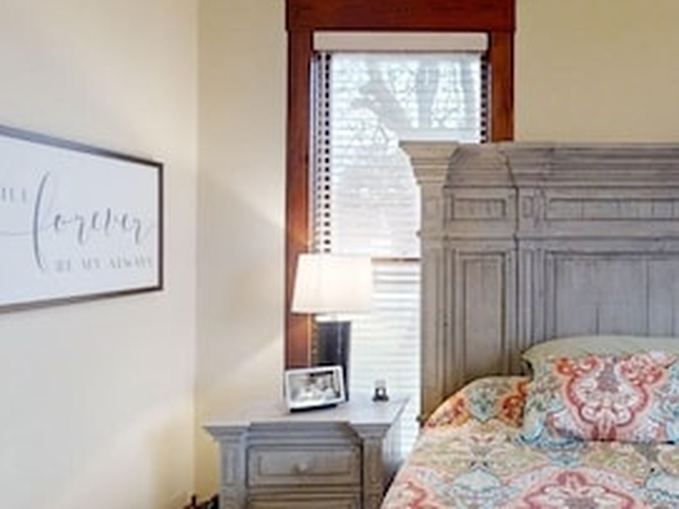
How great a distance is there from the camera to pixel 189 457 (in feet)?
10.8

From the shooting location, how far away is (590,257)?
109 inches

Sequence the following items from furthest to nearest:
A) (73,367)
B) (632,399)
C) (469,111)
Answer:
1. (469,111)
2. (73,367)
3. (632,399)

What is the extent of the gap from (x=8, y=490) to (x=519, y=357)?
5.99ft

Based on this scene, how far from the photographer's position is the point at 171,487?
3.15 m

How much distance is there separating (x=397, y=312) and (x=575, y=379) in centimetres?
111

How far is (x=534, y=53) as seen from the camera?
3.04 m

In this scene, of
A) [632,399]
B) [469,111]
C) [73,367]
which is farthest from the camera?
[469,111]

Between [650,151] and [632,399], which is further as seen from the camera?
[650,151]

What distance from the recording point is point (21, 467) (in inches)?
92.1

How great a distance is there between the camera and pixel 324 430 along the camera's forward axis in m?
2.67

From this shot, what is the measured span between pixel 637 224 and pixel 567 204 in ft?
1.04

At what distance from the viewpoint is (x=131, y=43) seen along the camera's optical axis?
9.86 ft

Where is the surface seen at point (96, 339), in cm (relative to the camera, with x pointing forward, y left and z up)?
(273, 83, -32)

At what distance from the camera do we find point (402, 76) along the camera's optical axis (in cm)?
321

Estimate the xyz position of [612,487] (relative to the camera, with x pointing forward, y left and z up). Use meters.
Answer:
(1.65, -0.72, -0.62)

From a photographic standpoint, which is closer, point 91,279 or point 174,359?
point 91,279

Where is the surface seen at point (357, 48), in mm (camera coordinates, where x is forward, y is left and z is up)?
(3244, -119, 923)

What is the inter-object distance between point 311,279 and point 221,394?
0.79 m

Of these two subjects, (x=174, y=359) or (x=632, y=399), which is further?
(x=174, y=359)

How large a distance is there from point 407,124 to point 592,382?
154 cm

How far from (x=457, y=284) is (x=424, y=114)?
824 millimetres

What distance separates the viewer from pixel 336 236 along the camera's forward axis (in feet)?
10.7
